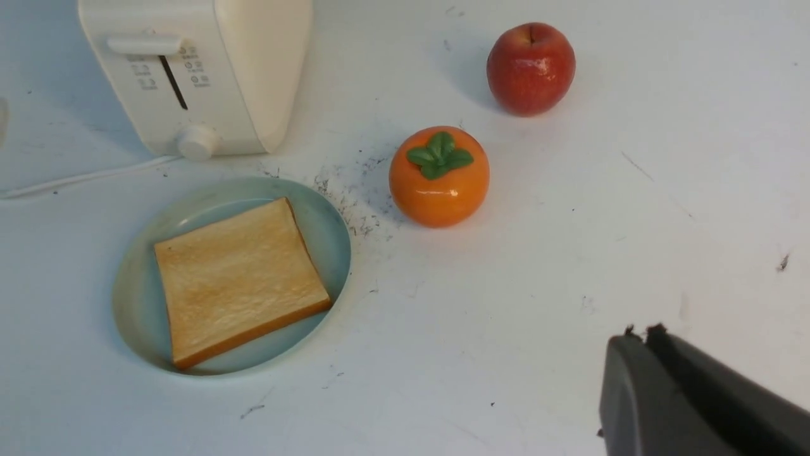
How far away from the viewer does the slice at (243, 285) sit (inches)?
Roughly 16.6 in.
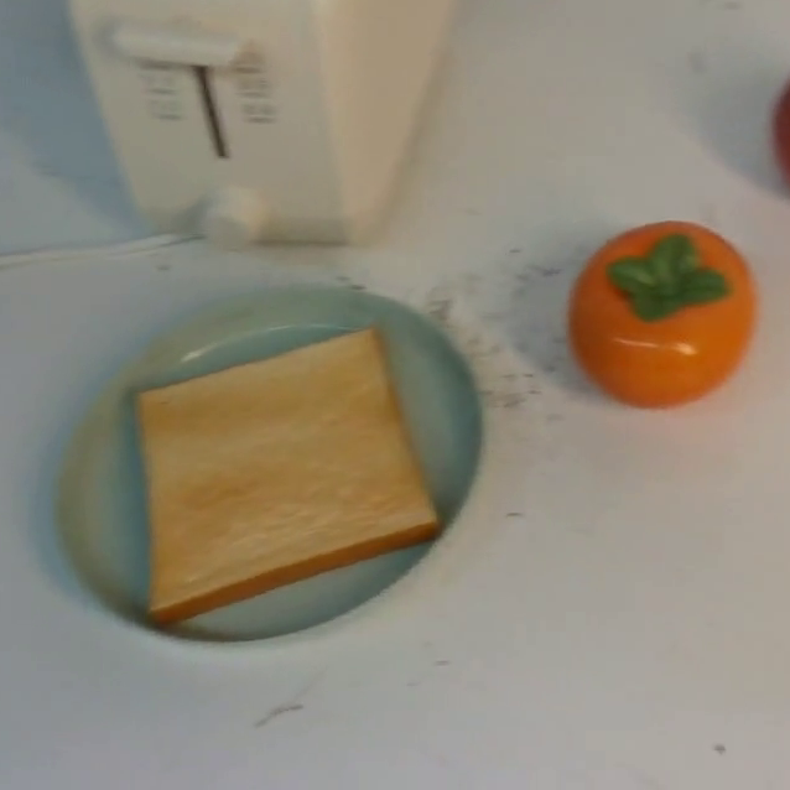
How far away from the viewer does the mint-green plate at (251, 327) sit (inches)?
Roughly 21.6 in.
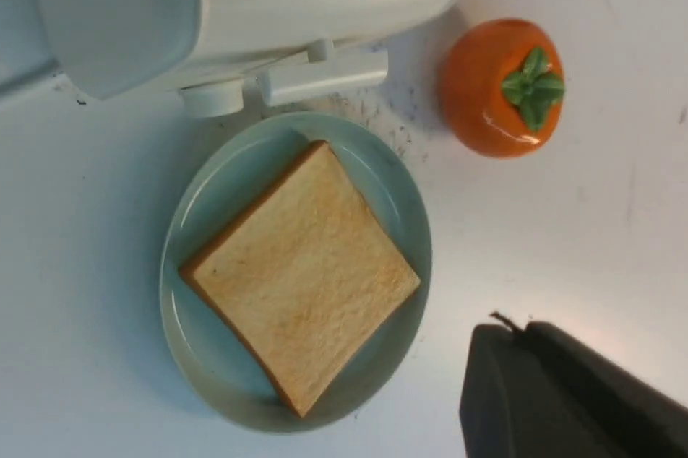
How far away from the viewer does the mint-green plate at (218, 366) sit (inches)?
Roughly 14.9 in.
